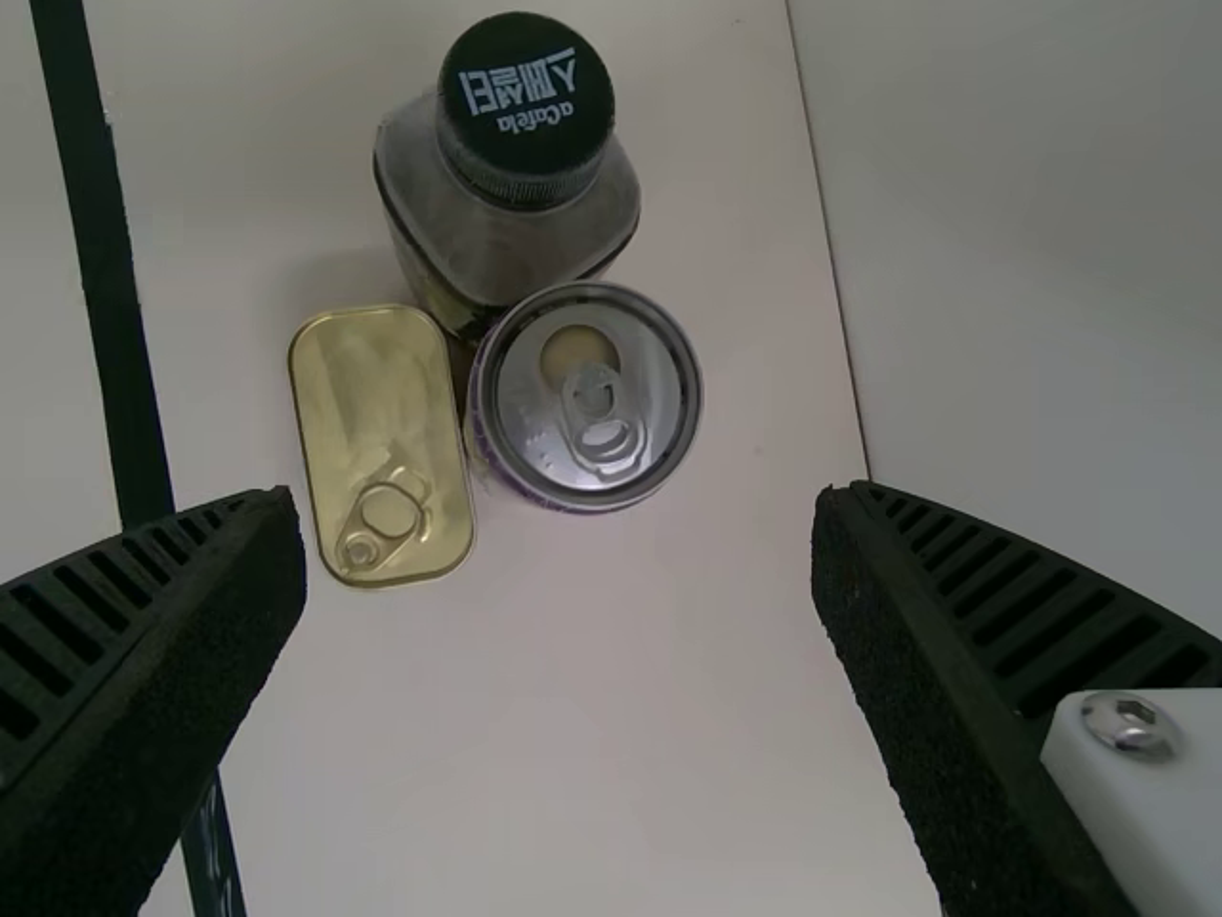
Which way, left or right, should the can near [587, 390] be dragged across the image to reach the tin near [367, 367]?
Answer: left
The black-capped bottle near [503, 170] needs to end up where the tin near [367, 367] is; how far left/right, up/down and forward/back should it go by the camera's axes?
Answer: left: 0.063 m, down: 0.031 m, forward: 0.103 m
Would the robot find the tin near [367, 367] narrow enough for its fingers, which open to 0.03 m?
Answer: no
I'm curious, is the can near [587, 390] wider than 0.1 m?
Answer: no
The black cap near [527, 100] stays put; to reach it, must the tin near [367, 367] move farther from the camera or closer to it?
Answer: closer
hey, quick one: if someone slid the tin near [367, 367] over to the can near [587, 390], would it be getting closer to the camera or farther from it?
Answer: closer
